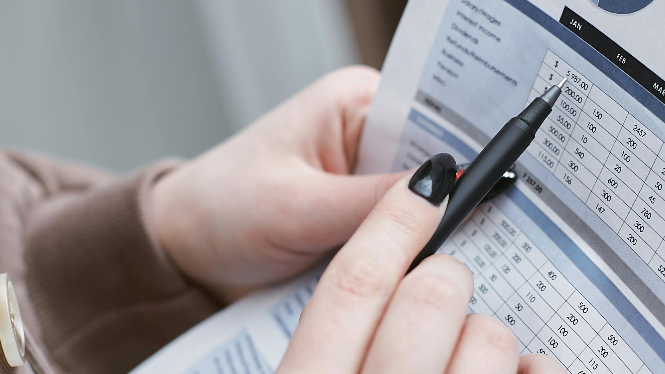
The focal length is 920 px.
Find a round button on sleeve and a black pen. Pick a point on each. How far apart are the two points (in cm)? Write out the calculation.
Round button on sleeve: pixel (8, 320), depth ≈ 25.1 cm
Black pen: pixel (491, 167), depth ≈ 24.1 cm
Offset across the image ≈ 13.7 cm
Depth offset = 25.1 - 24.1 = 1.0 cm
Distance = sqrt(offset across the image^2 + depth offset^2) = sqrt(13.7^2 + 1.0^2) = 13.7 cm
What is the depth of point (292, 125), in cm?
34.2
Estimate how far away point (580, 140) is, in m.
0.250
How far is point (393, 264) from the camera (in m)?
0.232
